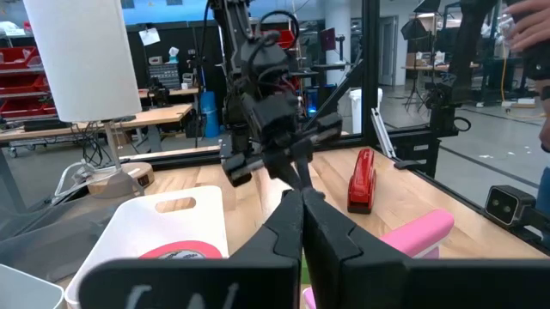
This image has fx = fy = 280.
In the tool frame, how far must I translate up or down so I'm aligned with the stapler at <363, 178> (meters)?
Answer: 0.144 m down
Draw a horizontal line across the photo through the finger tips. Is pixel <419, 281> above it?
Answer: No
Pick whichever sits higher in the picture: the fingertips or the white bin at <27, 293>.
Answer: The fingertips
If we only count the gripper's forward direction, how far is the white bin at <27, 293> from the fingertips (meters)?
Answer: 0.107 m
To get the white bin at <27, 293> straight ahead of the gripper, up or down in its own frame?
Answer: Down
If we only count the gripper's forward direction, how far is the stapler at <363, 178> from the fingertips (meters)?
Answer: 0.344 m
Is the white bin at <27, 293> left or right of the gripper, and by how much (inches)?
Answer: 9.8 in left
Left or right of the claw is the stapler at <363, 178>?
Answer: Right
